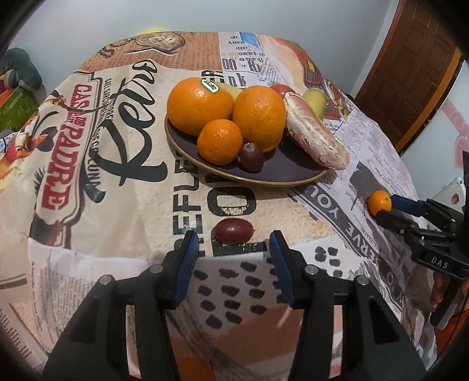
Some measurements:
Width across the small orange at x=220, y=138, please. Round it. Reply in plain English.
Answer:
The small orange at x=220, y=138 has a width of 0.03 m.
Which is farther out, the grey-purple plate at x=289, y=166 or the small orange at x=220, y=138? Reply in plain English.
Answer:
Measured from the camera, the farther of the grey-purple plate at x=289, y=166 and the small orange at x=220, y=138 is the grey-purple plate.
